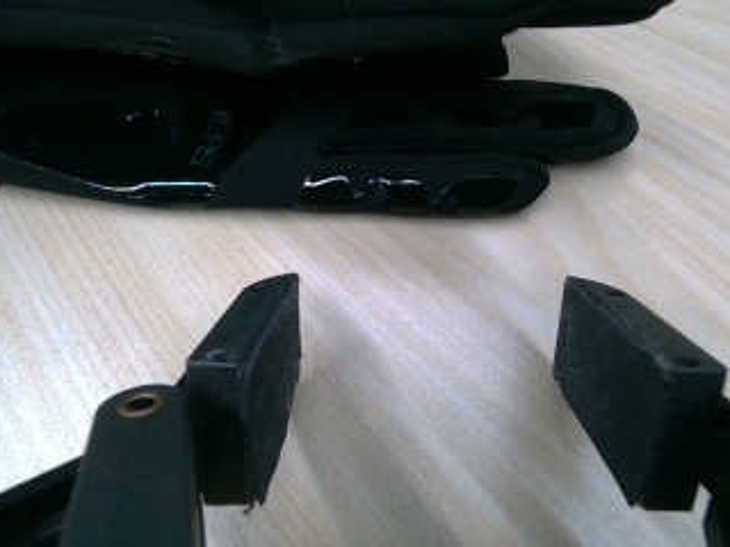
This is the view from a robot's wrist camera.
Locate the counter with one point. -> (x=696, y=172)
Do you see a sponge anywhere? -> no
